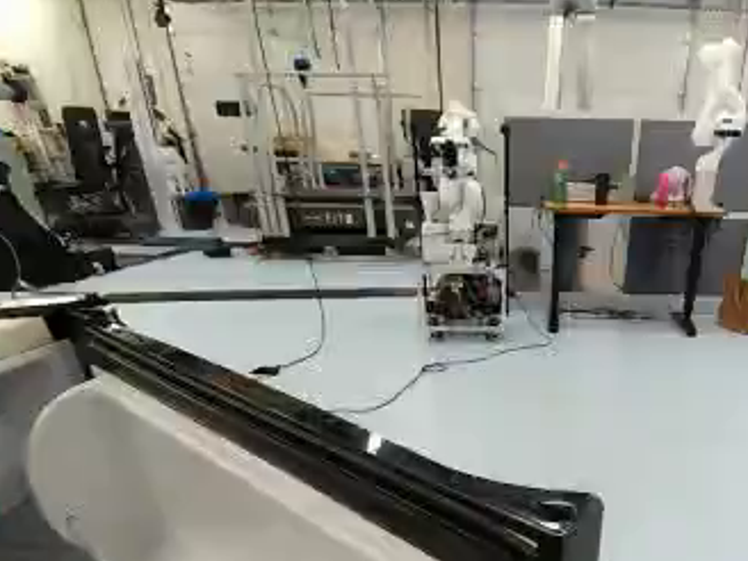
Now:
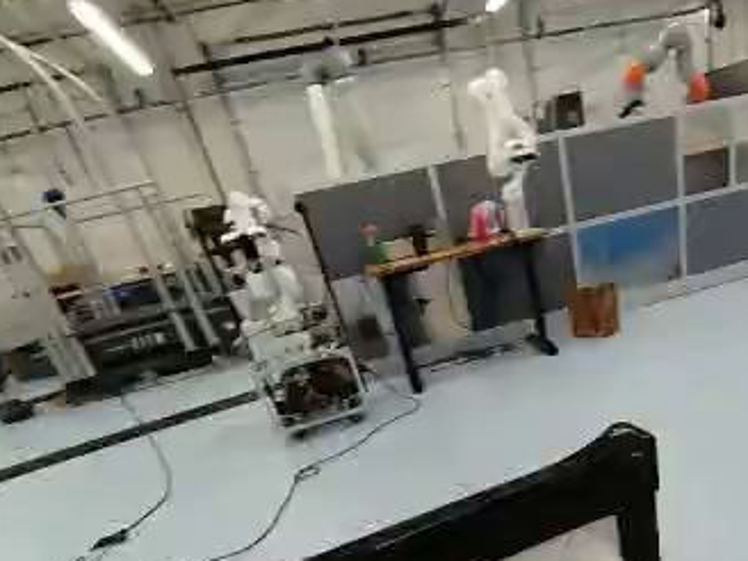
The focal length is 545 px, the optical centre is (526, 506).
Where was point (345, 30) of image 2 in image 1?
out of view
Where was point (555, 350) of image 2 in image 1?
[694, 332]
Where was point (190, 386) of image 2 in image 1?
[363, 269]
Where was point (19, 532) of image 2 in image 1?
[197, 343]
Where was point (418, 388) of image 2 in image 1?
[554, 328]
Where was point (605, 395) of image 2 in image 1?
[724, 390]
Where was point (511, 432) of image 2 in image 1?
[622, 390]
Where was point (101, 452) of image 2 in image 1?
[277, 301]
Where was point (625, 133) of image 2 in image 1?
out of view
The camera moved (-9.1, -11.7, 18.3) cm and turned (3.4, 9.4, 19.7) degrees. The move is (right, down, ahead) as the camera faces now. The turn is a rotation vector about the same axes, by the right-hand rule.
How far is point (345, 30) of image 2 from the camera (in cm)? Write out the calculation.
Match in image 1: out of view, so can't triangulate
Depth ≈ 657.3 cm
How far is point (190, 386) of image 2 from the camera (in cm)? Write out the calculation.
Match in image 1: (363, 269)
Lens distortion: small
Corrected for the turn = (363, 269) rotated by (-3.4, -9.4, -19.7) degrees = (195, 377)
Parallax in y = 377 − 386 = -9 px, too small to triangulate
Depth ≈ 497.7 cm
